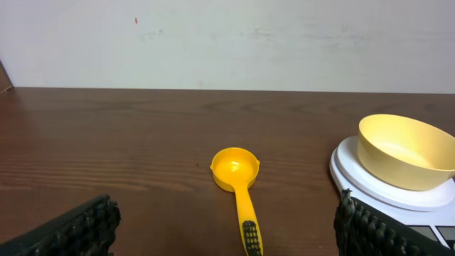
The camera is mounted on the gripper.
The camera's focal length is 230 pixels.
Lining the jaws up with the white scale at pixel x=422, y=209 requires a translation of twenty-two centimetres right and thirteen centimetres down.
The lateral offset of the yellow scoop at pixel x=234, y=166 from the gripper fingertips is one centimetre right.
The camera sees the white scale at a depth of twenty-six centimetres.
